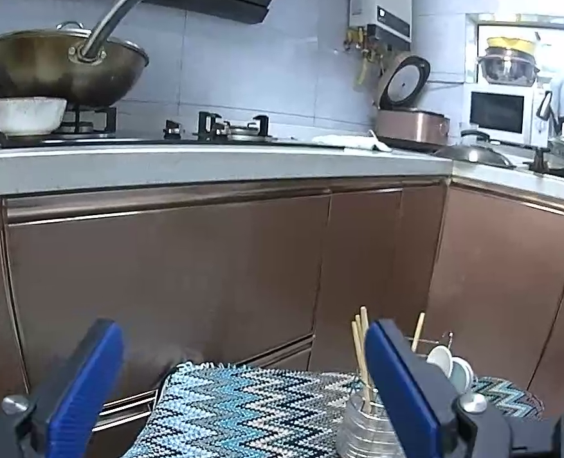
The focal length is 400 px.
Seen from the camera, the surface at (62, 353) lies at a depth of 45.1 cm.
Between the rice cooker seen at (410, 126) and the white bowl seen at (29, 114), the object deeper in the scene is the rice cooker.
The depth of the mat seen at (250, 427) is 47.8 cm.
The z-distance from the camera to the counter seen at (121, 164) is 44.6 cm.
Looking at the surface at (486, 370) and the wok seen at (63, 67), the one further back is the surface at (486, 370).
